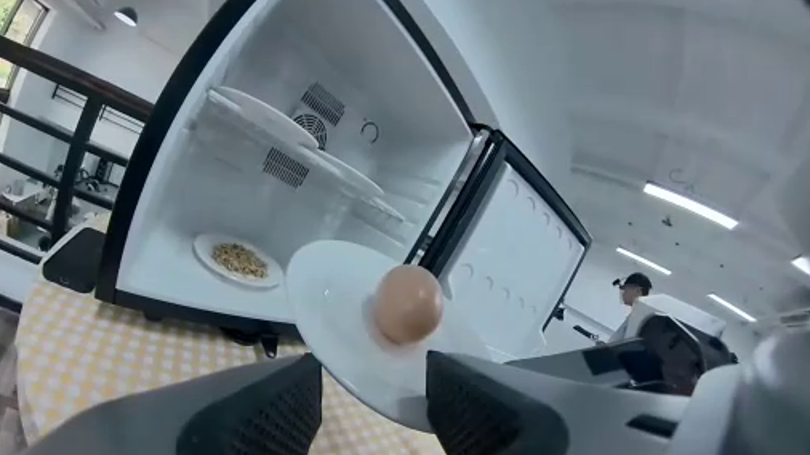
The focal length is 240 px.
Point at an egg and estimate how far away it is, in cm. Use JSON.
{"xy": [409, 301], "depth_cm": 11.8}
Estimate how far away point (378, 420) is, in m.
0.289
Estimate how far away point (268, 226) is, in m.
0.454
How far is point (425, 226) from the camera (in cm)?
41.4
